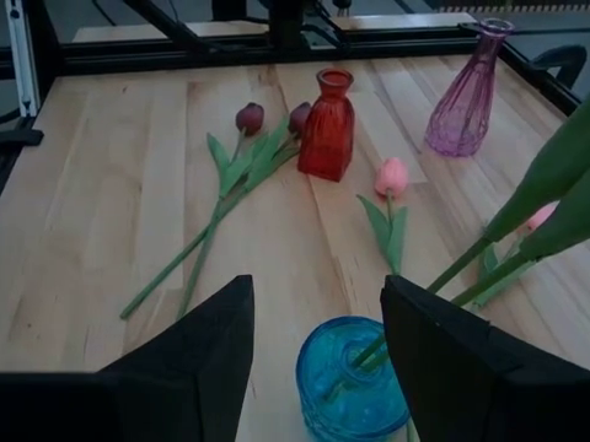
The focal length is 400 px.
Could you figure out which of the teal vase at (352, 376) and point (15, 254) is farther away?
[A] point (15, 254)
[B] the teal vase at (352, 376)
A
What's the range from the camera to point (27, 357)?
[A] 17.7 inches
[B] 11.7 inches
B
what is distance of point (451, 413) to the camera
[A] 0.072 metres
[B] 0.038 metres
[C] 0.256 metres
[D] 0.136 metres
A
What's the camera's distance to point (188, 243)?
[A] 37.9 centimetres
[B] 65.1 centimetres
A
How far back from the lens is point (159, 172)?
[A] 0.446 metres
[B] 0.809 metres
A
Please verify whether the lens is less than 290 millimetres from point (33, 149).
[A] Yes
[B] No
B
